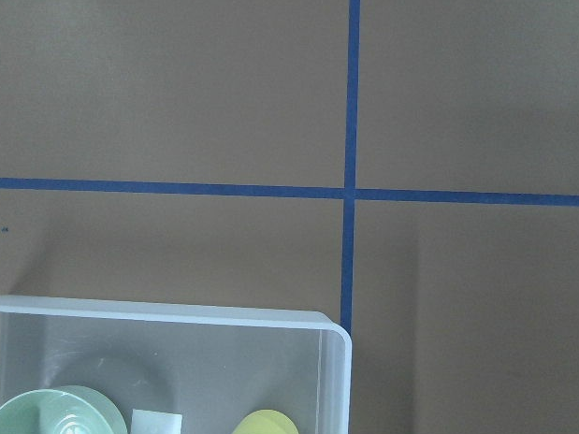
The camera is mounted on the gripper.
Input: What is the depth value of point x=121, y=403, in meters?
Output: 0.386
Input: Distance from point x=530, y=223 to point x=209, y=17, in meters?
Output: 0.342
Input: Could you work out the distance between point x=108, y=261 and point x=121, y=403, in meters?
Output: 0.127
Input: Let me know the depth of point x=413, y=239. Answer in meters.
Output: 0.385
